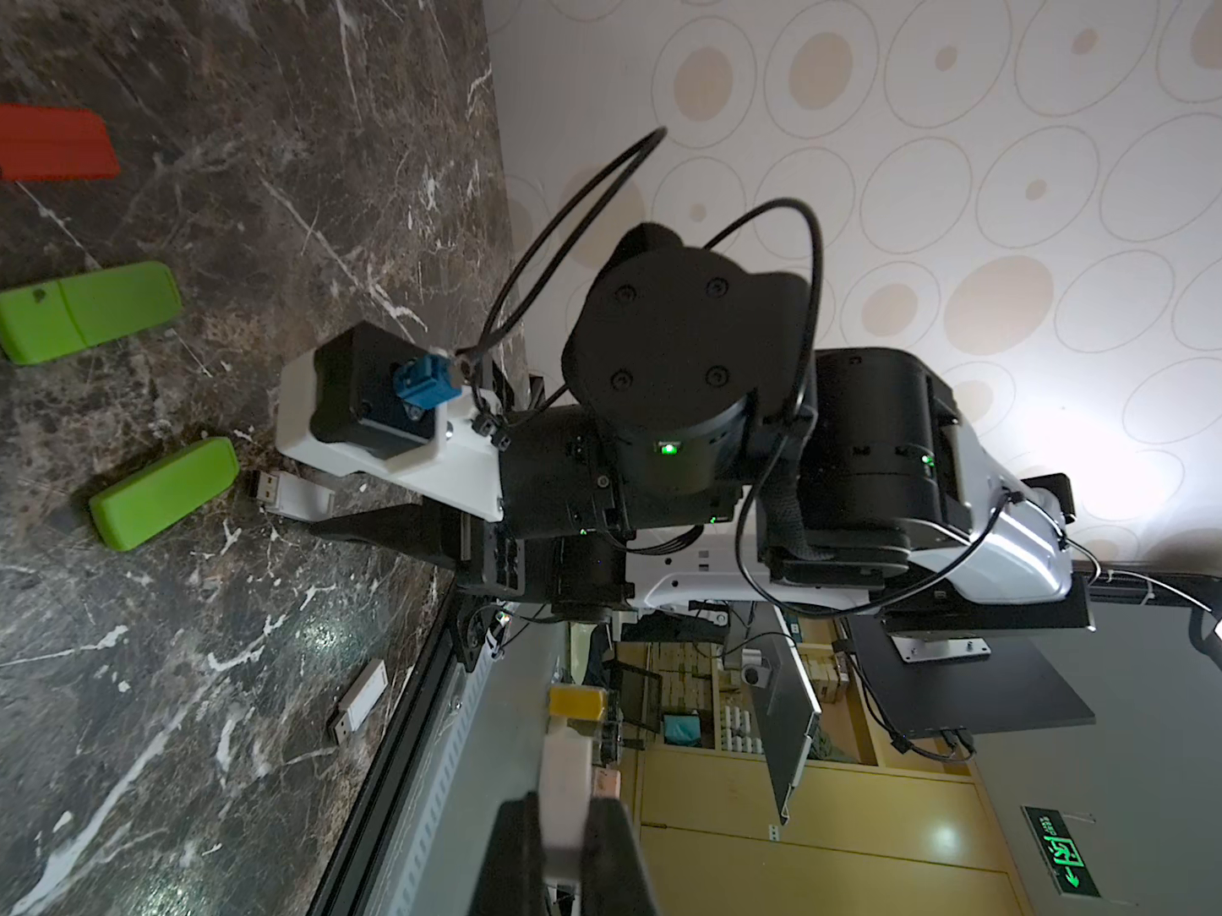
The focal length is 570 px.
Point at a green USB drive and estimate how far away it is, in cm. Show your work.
Location: (167, 491)
Opposite edges: (98, 529), (235, 457)
Apparent size = sqrt((235 - 98)^2 + (529 - 457)^2) = 155 px
True size: about 5.4 cm
Depth = focal length * true size / apparent size = 570 * 5.4 / 155 = 19.9 cm
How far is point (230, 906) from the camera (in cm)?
24.5
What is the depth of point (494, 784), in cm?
61.5
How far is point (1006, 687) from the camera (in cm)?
78.0
